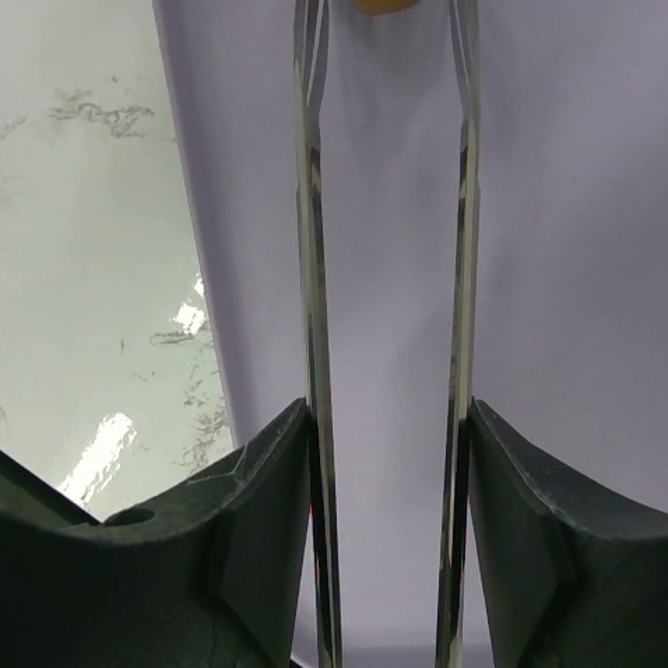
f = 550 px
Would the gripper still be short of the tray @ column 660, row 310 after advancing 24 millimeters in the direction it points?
Yep
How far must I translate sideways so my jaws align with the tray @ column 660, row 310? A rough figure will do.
10 centimeters to the right
